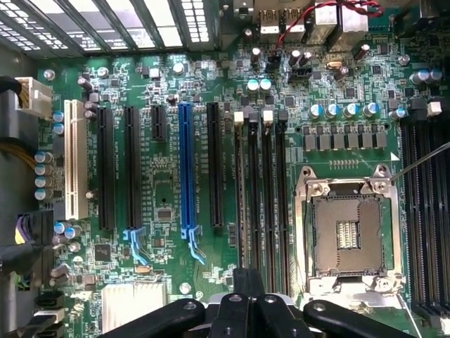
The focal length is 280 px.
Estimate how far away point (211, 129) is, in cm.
20.3
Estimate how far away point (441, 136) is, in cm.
20.2
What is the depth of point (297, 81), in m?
0.21
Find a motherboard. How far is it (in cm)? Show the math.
Position in the image: (202, 165)
Endpoints: (38, 179), (390, 177)
Size in the image = sqrt((390 - 38)^2 + (179 - 177)^2) = 352 px
Physical size: about 26.1 cm
Distance from the camera = focal length * physical size / size in the image = 280 * 26.1 / 352 = 20.8 cm
